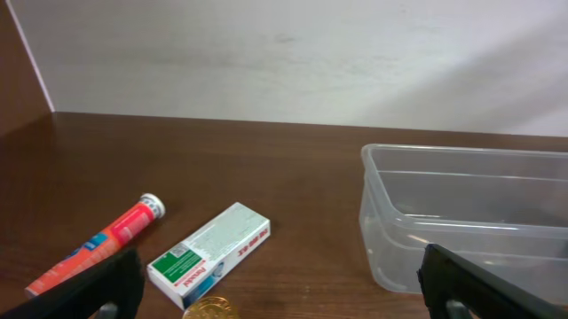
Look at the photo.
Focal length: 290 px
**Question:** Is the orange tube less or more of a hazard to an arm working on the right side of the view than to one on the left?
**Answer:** Less

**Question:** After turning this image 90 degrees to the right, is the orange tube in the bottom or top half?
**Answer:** Top

